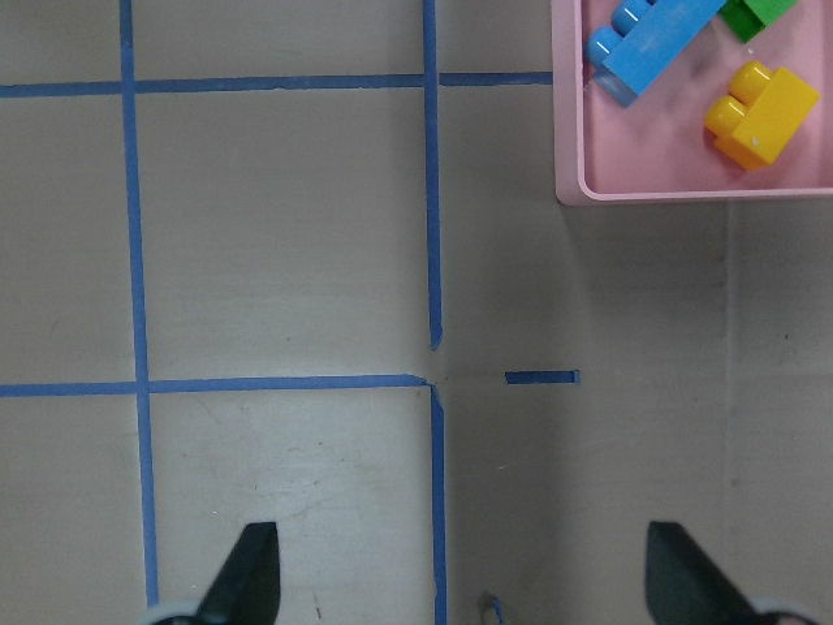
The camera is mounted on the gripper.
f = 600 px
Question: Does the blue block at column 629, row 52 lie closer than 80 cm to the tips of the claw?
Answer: yes

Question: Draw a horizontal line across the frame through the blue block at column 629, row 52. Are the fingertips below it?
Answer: yes

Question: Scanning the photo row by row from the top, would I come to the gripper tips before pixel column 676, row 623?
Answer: yes

